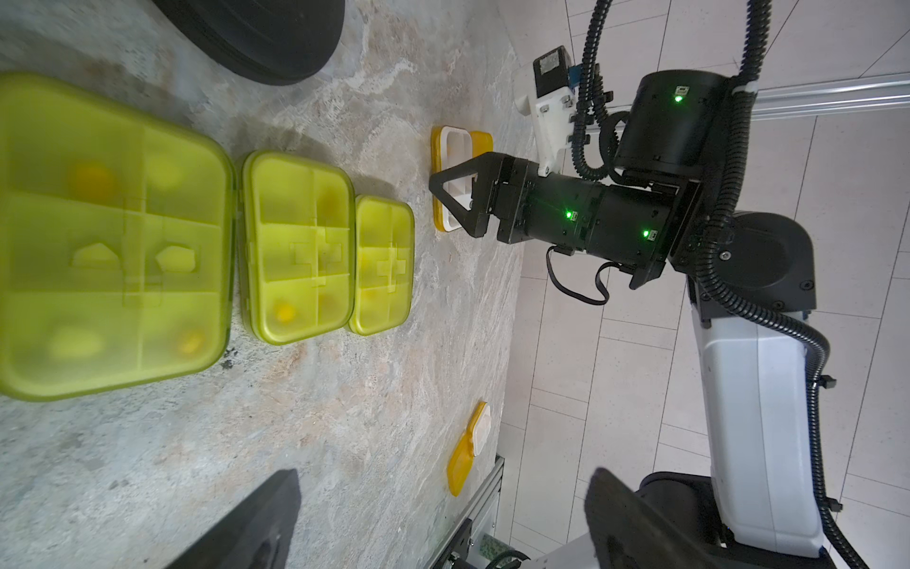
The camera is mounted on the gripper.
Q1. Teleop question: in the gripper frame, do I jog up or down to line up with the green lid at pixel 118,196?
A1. up

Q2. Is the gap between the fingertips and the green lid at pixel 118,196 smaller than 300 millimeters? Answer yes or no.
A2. yes

